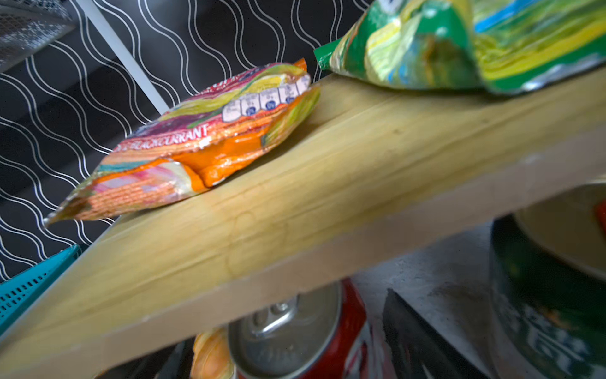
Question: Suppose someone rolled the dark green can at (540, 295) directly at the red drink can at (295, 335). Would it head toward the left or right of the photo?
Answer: left

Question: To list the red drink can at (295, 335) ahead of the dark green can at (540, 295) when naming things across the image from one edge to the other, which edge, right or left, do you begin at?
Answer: left

